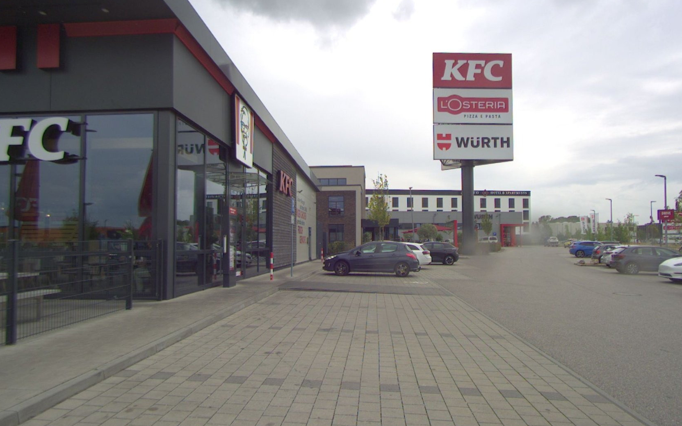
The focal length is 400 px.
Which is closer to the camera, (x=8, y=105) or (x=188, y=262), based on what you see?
(x=8, y=105)

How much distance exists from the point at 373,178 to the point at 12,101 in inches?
780

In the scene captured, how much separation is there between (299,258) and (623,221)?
55771 millimetres

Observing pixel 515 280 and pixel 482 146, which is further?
pixel 482 146

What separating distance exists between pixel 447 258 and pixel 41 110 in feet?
76.0

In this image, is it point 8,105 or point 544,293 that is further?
point 544,293

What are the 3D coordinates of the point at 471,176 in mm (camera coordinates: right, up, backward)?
(13351, 3631, -41572)

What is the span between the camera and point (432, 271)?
61.2 ft

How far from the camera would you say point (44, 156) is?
8.95 meters

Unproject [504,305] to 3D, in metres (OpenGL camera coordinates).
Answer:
(3.74, -2.04, -9.18)

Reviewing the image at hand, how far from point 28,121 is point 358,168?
126 feet

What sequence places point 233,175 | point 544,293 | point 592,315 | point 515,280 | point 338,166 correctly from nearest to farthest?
point 592,315 → point 544,293 → point 233,175 → point 515,280 → point 338,166

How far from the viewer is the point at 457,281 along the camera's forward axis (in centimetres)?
1401

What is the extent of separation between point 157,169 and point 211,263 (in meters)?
5.70

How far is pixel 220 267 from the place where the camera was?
446 inches

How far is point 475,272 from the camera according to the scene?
1817cm

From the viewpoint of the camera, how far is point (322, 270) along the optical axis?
724 inches

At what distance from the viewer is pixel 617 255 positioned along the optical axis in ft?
68.6

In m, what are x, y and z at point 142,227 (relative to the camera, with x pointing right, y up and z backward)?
(-6.31, -0.44, -12.82)

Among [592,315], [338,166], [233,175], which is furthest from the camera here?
[338,166]

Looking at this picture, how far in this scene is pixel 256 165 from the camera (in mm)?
16181

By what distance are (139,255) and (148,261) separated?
0.29 m

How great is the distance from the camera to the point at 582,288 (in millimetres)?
12772
